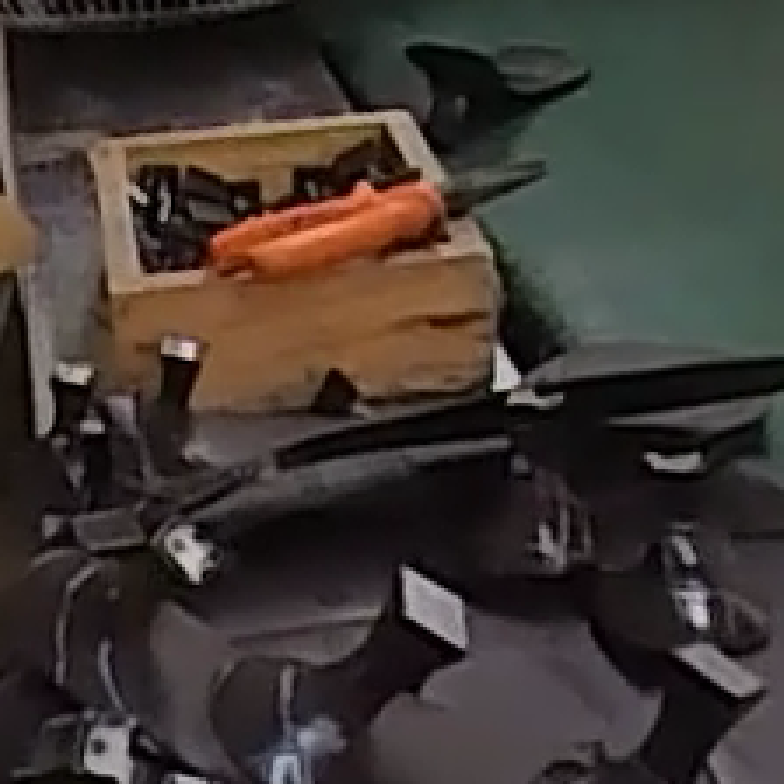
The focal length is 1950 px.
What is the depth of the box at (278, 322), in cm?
83.5
